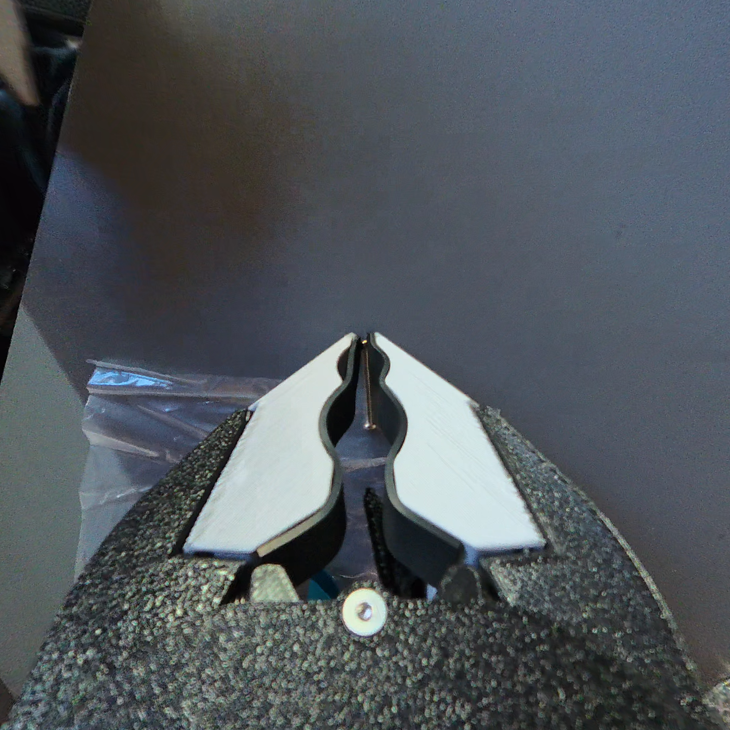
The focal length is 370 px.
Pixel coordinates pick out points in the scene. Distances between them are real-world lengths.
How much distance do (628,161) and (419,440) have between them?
148 mm

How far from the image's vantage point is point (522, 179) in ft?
0.492

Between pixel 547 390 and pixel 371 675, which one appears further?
pixel 547 390

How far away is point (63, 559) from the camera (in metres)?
0.171

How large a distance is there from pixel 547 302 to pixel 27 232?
0.361 meters

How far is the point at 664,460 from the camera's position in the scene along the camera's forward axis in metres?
0.161

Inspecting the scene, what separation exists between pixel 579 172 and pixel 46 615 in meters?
0.306

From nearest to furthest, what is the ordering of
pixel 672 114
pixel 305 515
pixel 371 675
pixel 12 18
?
pixel 371 675 < pixel 305 515 < pixel 12 18 < pixel 672 114

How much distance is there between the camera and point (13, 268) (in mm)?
279

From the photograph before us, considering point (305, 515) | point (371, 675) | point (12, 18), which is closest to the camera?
point (371, 675)

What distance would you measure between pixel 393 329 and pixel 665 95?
137 mm

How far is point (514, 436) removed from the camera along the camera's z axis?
8.5 cm

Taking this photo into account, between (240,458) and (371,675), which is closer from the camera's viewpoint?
(371,675)

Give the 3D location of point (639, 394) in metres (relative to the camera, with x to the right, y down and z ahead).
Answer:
(0.118, 0.013, 0.158)

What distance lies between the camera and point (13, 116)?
27.8 cm

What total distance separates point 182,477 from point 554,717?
71 millimetres

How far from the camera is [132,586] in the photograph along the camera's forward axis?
0.058 m

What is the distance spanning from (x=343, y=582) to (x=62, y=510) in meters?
0.132

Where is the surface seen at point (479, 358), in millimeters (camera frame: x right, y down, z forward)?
(49, -2, 158)

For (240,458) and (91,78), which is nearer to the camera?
(240,458)

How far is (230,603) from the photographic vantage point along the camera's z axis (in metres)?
0.056

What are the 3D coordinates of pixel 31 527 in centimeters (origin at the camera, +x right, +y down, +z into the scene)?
(-15.1, 7.4, 17.0)

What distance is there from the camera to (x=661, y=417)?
6.27 inches
